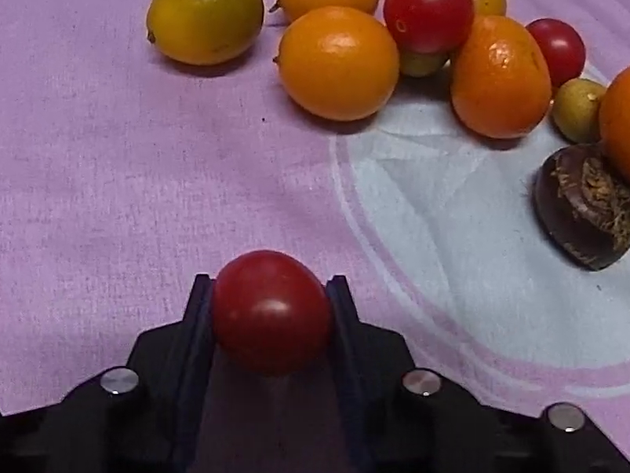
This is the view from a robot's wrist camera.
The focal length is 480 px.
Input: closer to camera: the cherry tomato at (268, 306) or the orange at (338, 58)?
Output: the cherry tomato
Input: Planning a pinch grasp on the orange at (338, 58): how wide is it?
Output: 3.7 centimeters
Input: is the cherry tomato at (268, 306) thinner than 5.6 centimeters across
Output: yes
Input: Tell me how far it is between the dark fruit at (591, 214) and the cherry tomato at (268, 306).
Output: 10.1 centimeters
